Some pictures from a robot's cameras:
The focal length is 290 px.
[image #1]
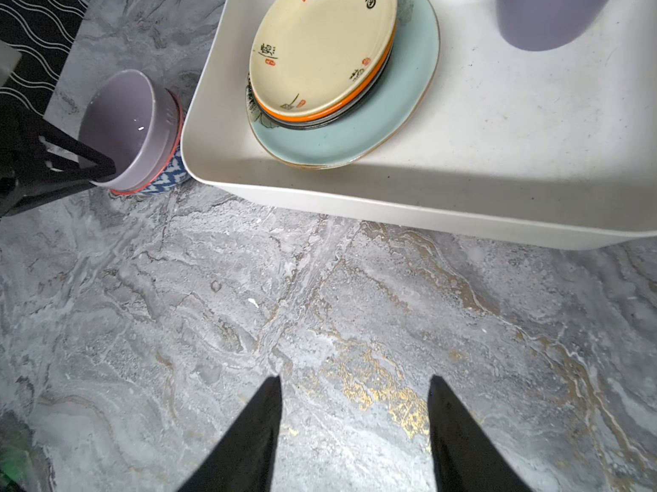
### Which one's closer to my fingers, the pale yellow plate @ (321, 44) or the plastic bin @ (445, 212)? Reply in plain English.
The nearer one: the plastic bin.

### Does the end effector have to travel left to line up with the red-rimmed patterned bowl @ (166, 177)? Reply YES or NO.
YES

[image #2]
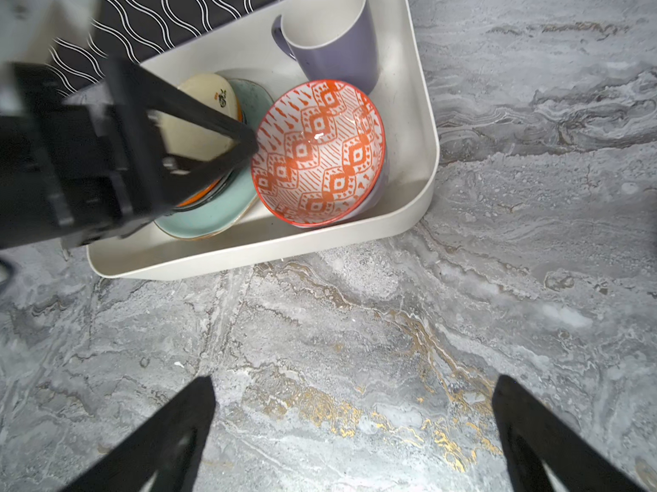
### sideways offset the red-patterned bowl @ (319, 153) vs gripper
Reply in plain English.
3.3 centimetres to the left, roughly.

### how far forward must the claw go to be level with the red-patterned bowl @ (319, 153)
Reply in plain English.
Close to 25.3 centimetres.

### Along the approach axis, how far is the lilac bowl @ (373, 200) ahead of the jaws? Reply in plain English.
Approximately 17.4 centimetres.

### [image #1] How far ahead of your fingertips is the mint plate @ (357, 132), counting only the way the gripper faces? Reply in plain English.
The mint plate @ (357, 132) is 20.5 centimetres ahead.

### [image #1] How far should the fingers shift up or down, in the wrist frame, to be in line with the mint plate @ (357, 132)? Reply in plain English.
Target offset 4.5 centimetres up.

